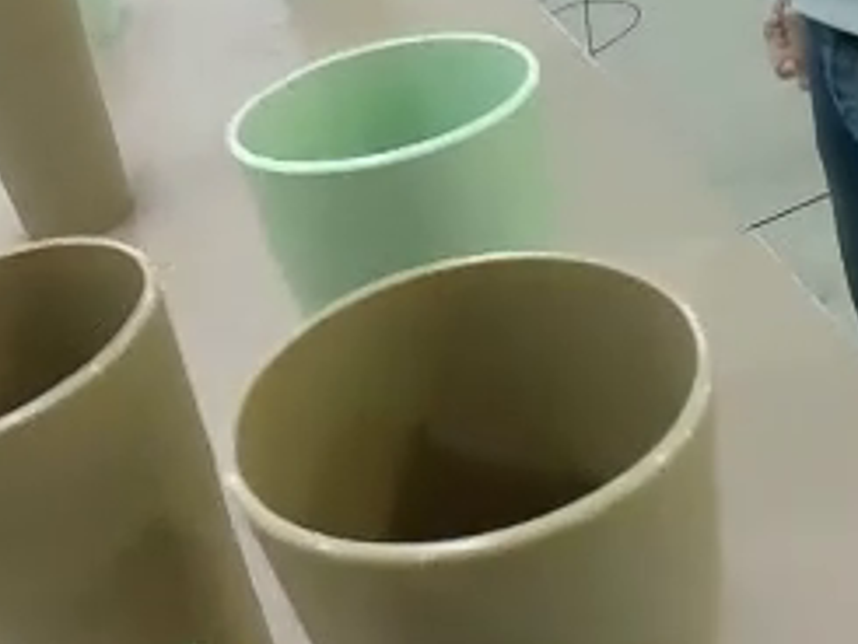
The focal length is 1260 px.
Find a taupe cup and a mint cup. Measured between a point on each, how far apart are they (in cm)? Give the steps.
Taupe cup: pixel (478, 446), depth ~ 27.4 cm
Mint cup: pixel (390, 159), depth ~ 30.9 cm
Difference across the image ~ 7.1 cm
Depth difference = 30.9 - 27.4 = 3.5 cm
Total distance = sqrt(difference across the image**2 + depth difference**2) = sqrt(7.1**2 + 3.5**2) = 7.9 cm
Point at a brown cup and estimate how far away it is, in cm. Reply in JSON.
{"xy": [1, 19], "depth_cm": 60.9}
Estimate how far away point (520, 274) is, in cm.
25.5
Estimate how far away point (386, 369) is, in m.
0.26
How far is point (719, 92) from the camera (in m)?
2.85
